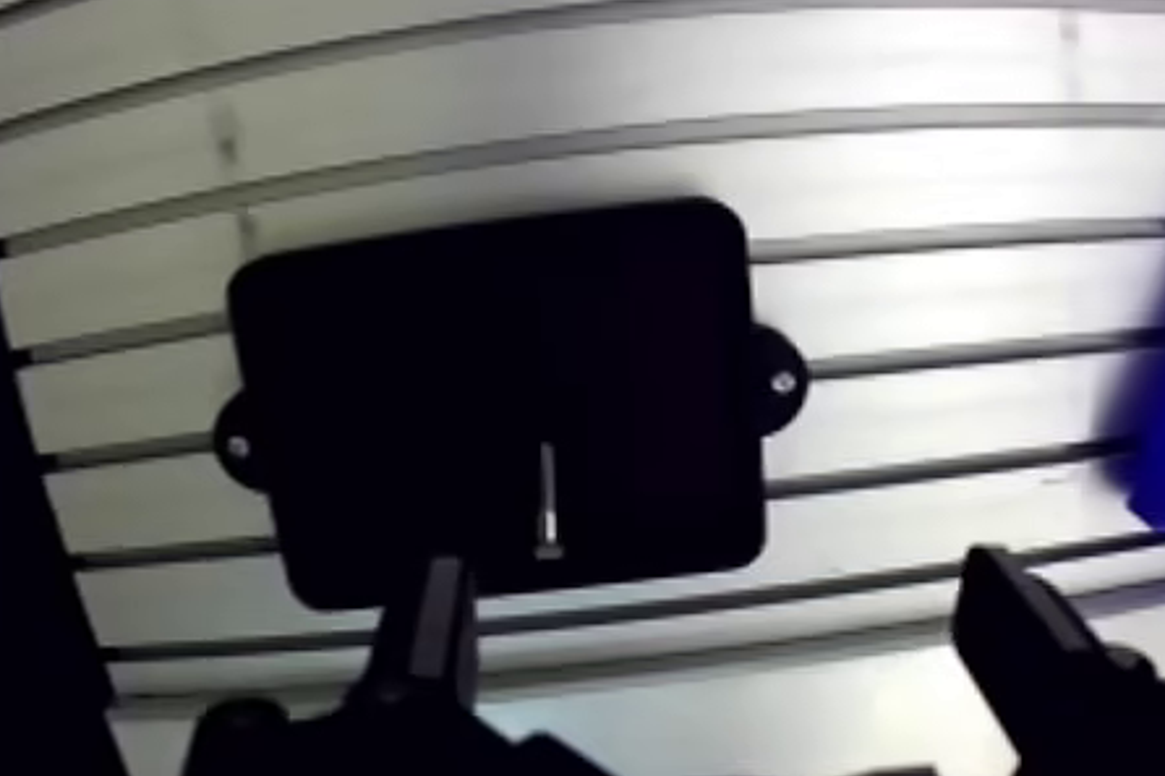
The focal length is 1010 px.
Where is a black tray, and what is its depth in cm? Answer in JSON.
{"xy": [387, 356], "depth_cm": 38.4}
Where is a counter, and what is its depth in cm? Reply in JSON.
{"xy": [487, 124], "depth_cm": 36.5}
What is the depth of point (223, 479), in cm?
41.8
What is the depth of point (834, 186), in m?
0.371
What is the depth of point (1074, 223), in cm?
37.8
